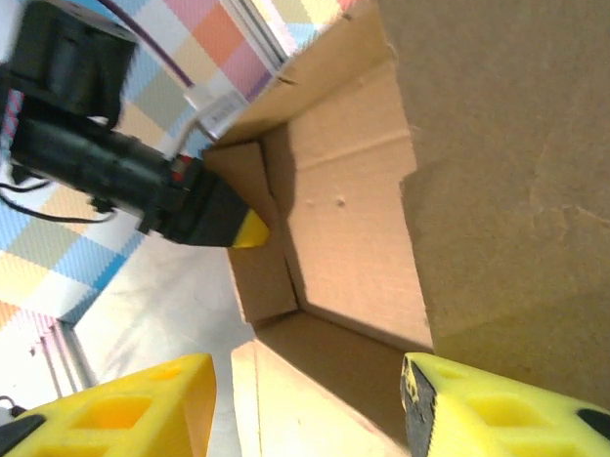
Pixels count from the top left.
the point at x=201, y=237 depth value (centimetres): 30.2
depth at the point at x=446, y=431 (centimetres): 6.6
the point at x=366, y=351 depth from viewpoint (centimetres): 24.2
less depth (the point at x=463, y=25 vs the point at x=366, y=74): point at x=463, y=25
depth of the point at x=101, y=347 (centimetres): 66.8
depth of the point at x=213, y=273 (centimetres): 61.6
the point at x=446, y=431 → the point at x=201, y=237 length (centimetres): 26.0
